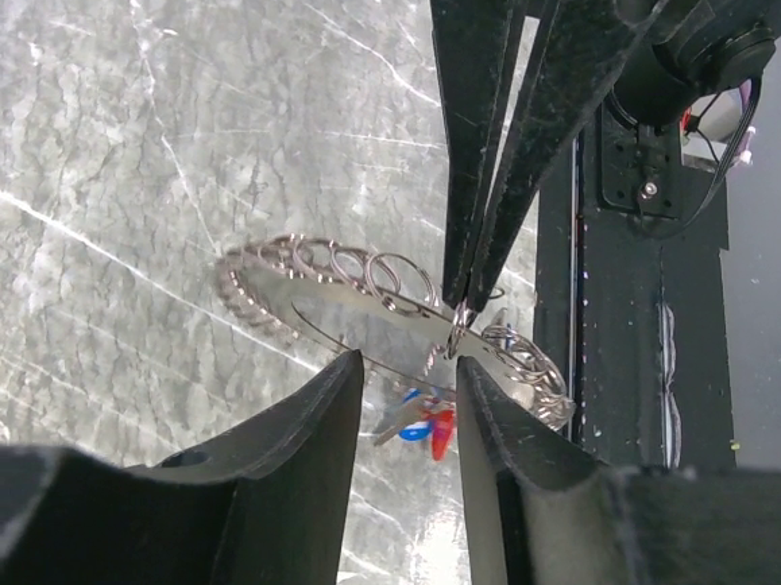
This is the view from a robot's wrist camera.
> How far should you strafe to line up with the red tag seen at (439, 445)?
right 0.011 meters
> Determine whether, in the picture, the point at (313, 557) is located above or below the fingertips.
below
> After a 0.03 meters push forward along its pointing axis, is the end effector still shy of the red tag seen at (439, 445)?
yes
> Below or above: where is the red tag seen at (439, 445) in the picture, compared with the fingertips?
below
